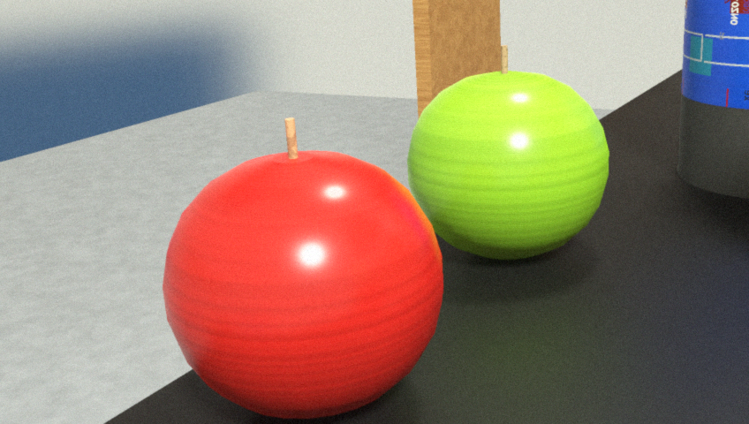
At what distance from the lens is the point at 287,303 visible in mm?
197

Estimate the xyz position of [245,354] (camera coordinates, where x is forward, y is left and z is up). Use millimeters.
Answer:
(201, 30, -33)

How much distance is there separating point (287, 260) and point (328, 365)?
0.03 metres

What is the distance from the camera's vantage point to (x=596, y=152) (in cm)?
30.6

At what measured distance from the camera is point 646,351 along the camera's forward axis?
0.26 meters

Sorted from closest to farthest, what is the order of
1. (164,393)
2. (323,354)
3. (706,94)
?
(323,354) → (164,393) → (706,94)

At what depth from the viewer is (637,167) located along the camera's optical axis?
1.450ft

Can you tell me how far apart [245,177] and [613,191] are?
239 millimetres

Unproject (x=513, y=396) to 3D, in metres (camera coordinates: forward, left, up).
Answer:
(0.236, -0.038, -0.050)

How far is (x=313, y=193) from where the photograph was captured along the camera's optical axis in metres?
0.21

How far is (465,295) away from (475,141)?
54mm

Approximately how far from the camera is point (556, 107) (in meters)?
0.30

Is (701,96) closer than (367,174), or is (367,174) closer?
(367,174)

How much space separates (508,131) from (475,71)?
1.78 meters

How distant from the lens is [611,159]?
18.09 inches

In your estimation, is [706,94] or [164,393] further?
[706,94]

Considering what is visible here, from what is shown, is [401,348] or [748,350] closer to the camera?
[401,348]

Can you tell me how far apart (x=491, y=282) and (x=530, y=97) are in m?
0.07

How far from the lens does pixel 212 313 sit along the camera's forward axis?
20.2 centimetres

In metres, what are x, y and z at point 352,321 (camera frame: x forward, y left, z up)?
(0.200, 0.005, -0.025)

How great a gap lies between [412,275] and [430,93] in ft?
5.58

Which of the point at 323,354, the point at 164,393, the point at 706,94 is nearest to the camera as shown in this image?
the point at 323,354

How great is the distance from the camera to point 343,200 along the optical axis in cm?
20.6
